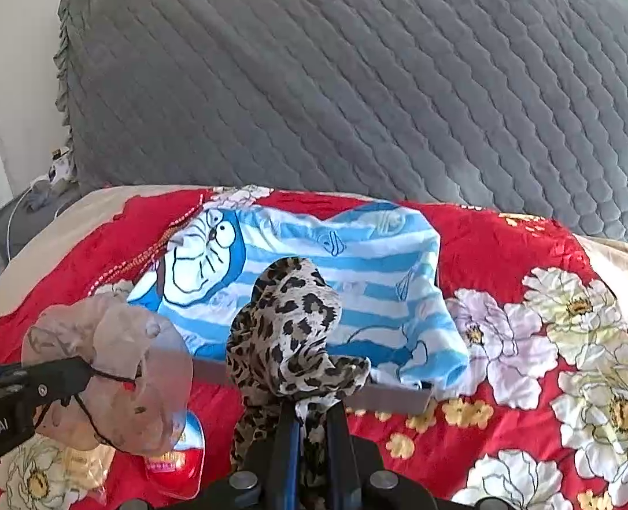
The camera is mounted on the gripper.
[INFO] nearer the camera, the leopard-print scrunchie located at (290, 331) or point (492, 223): the leopard-print scrunchie located at (290, 331)
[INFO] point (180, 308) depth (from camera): 36.9 centimeters
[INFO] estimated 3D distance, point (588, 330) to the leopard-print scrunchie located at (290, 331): 35.5 centimeters
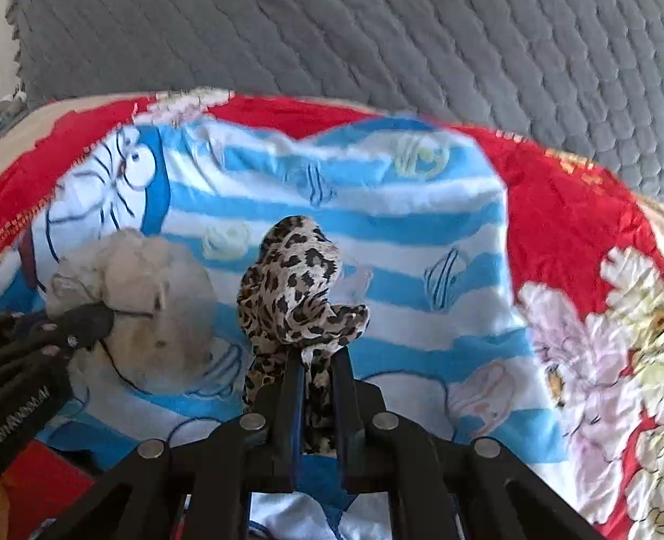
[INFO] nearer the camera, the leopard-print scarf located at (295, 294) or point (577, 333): the leopard-print scarf located at (295, 294)
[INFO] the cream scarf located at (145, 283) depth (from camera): 12.7 centimeters
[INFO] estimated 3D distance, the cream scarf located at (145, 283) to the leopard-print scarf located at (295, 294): 7.0 centimeters
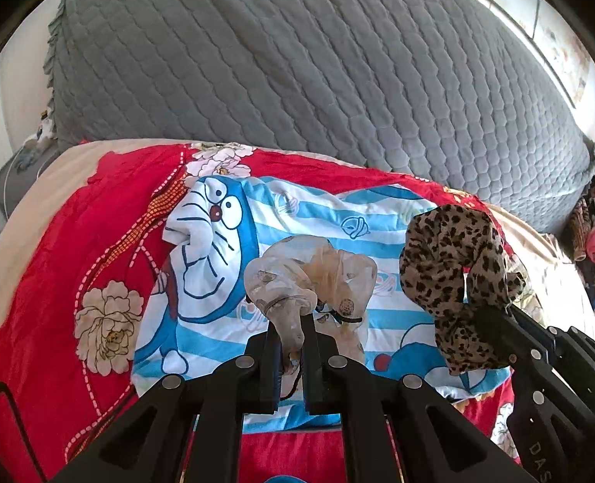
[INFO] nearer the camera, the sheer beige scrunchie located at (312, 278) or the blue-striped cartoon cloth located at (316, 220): the sheer beige scrunchie
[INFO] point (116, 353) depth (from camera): 14.7 centimeters
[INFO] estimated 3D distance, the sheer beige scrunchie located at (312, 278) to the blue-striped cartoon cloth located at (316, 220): 15.2 centimeters
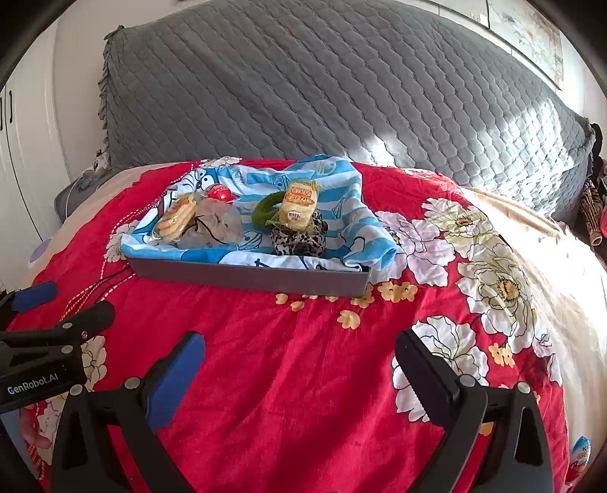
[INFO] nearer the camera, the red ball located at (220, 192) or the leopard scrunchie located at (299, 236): the leopard scrunchie
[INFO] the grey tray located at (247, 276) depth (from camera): 23.0 centimeters
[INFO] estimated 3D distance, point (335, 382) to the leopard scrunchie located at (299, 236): 14.9 centimeters
